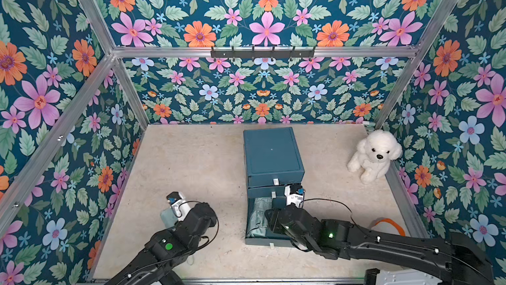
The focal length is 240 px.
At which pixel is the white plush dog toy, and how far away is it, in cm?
(375, 153), 90.6 cm
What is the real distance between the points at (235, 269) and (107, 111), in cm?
76.8
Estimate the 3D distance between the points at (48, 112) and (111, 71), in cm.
36.4
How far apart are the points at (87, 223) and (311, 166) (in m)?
0.883
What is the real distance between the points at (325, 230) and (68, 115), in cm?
78.4
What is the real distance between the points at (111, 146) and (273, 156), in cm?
67.3
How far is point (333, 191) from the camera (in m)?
0.992
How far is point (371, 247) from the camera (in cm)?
50.3
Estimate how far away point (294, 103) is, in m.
1.169
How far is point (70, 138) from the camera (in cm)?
77.3
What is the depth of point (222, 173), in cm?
103.3
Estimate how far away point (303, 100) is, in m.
1.155
